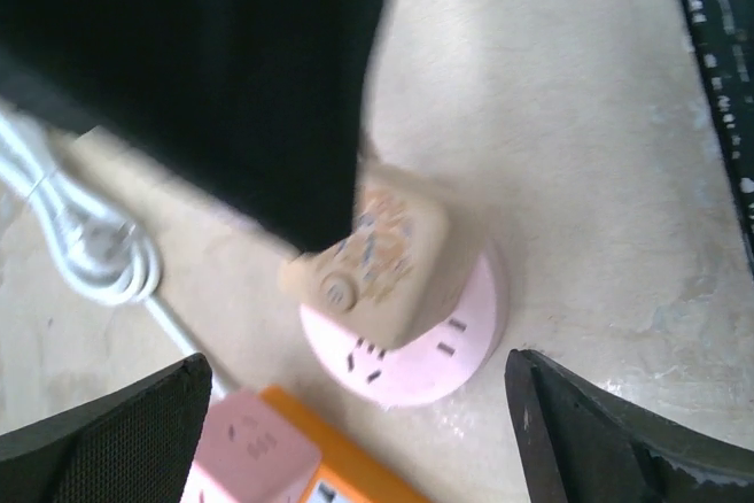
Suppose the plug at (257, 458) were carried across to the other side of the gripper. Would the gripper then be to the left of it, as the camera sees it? yes
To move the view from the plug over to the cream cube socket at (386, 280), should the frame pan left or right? right
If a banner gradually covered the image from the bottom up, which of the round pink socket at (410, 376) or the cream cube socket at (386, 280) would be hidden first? the round pink socket
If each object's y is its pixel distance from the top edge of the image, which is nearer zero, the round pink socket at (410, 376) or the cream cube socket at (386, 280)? the cream cube socket
